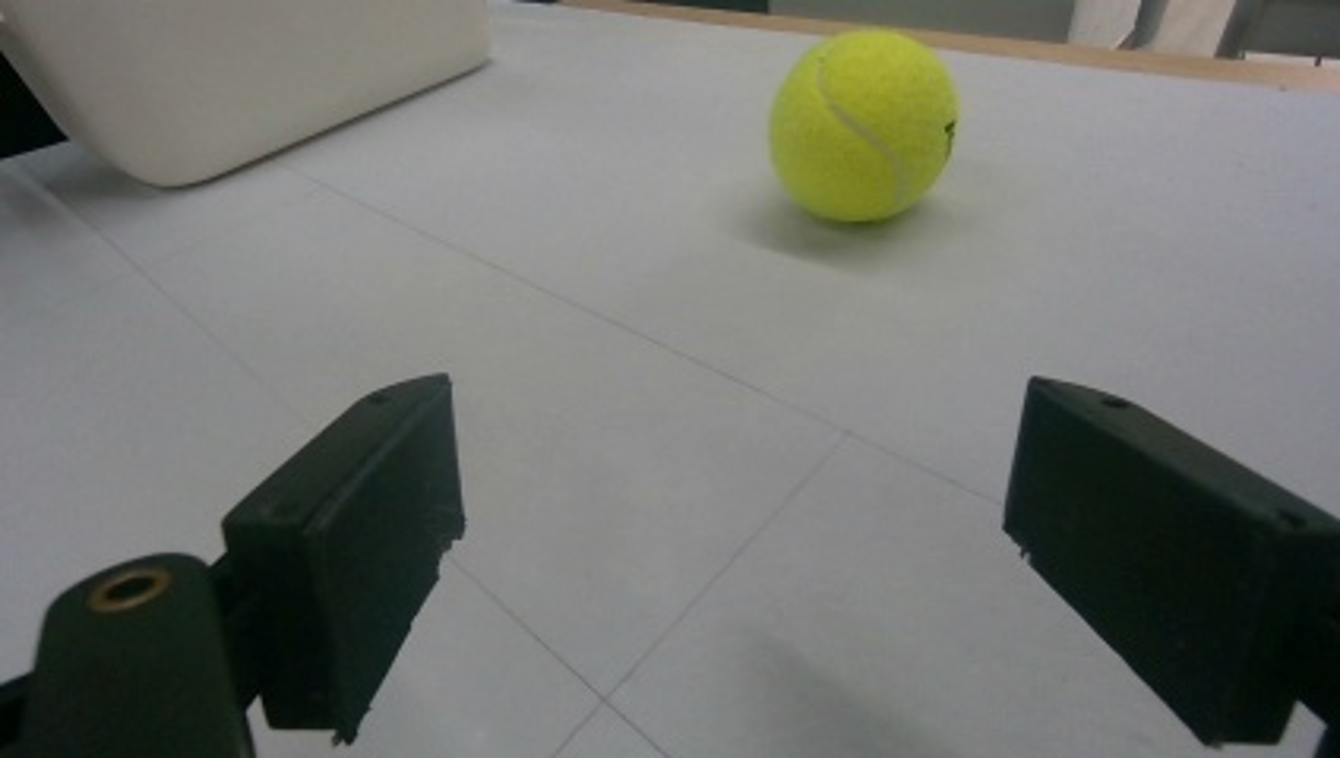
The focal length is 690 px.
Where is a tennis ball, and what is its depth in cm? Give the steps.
Pixel: (867, 102)
Endpoints: (772, 124), (956, 124)
Span in the image = 956 - 772 = 184 px
Actual span ≈ 6.2 cm
Distance = focal length × actual span / span in the image = 690 × 6.2 / 184 = 23.2 cm
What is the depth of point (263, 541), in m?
0.063
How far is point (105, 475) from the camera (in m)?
0.206
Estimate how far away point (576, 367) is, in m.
0.221
